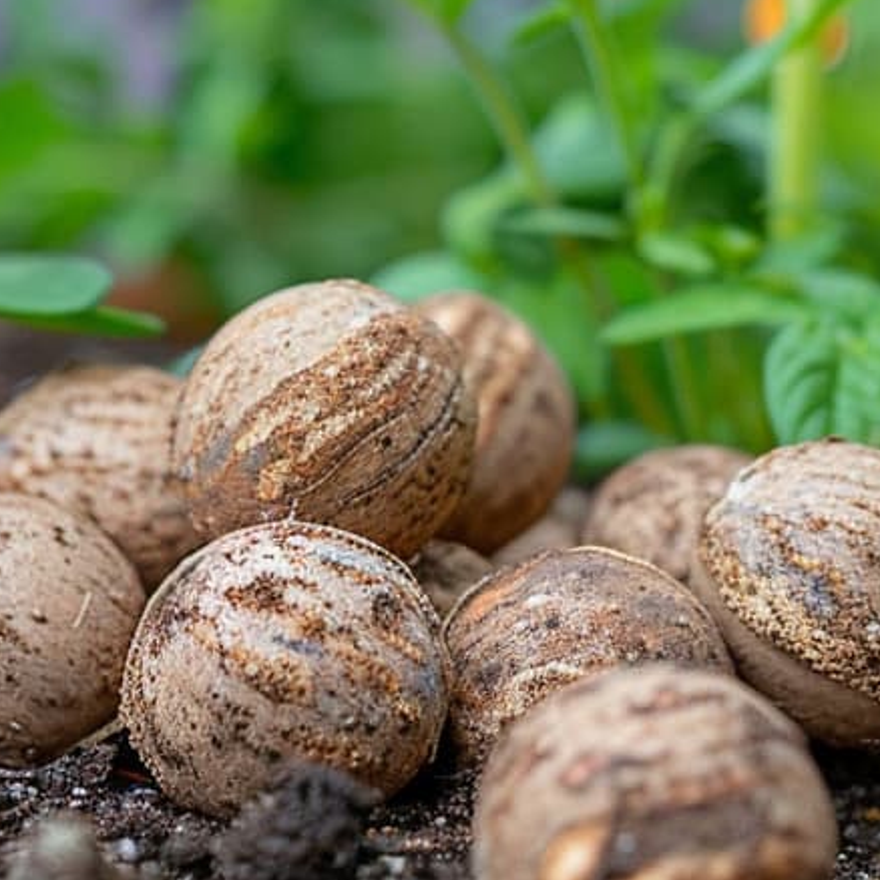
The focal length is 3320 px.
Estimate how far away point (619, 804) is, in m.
0.278
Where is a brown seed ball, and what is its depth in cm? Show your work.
Pixel: (657, 828)
Endpoints: (479, 782), (830, 872)
Span in pixels = sqrt((830 - 479)**2 + (872 - 782)**2) = 362 px
True span ~ 3.0 cm
Distance = focal length * true span / span in pixels = 3320 * 3.0 / 362 = 27.5 cm
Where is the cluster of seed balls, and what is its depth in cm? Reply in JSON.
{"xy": [557, 657], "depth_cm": 31.9}
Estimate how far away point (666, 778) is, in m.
0.278
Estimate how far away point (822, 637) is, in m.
0.326
